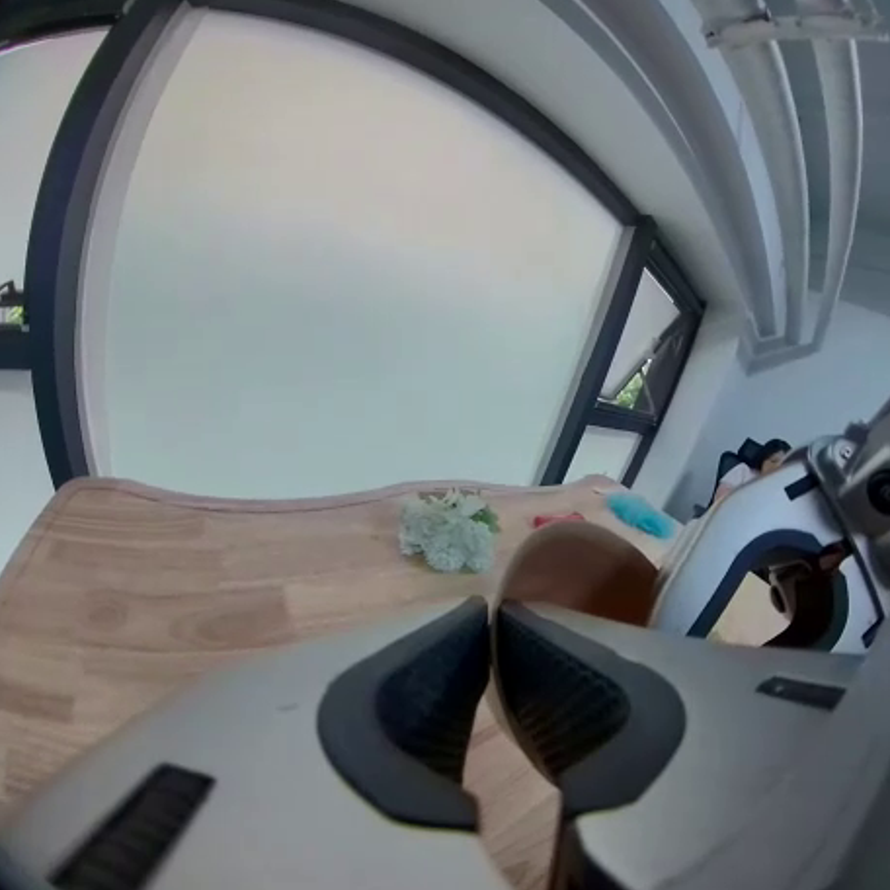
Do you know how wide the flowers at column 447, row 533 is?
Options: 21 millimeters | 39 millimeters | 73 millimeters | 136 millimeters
136 millimeters
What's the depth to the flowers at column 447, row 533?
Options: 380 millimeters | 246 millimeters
380 millimeters
